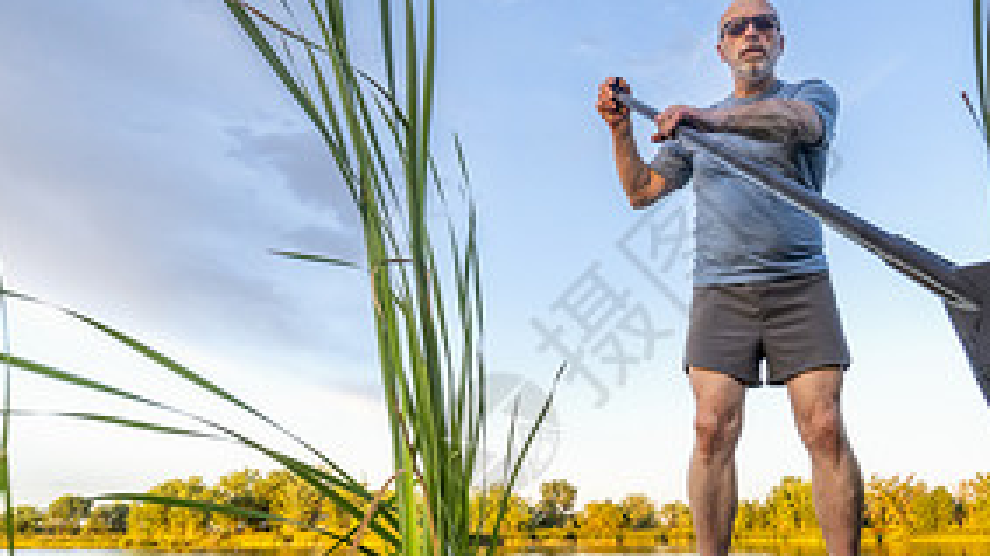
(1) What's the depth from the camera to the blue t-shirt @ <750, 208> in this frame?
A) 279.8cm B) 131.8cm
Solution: A)
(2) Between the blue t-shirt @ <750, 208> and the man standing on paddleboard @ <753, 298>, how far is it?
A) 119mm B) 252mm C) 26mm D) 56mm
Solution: B)
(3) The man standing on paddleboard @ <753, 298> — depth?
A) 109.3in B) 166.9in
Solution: A)
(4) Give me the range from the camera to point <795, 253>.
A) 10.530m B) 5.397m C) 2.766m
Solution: C)
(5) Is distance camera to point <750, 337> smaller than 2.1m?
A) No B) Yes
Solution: A)
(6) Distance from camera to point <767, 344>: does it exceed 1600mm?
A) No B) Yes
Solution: B)
